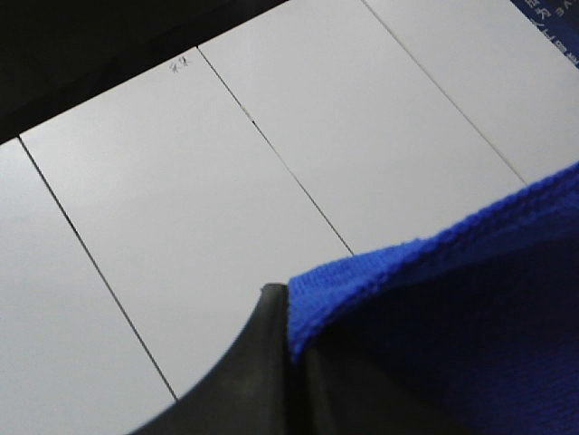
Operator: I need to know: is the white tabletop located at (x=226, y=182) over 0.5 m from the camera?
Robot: Yes.
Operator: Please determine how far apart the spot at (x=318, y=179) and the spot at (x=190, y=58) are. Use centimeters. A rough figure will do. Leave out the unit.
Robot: 38
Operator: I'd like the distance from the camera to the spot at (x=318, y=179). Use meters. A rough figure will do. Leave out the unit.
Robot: 0.89
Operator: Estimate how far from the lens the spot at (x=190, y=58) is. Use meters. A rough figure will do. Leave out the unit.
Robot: 0.96
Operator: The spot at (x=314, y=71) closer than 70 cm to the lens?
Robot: No.
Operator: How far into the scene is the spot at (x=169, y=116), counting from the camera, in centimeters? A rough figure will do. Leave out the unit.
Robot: 90
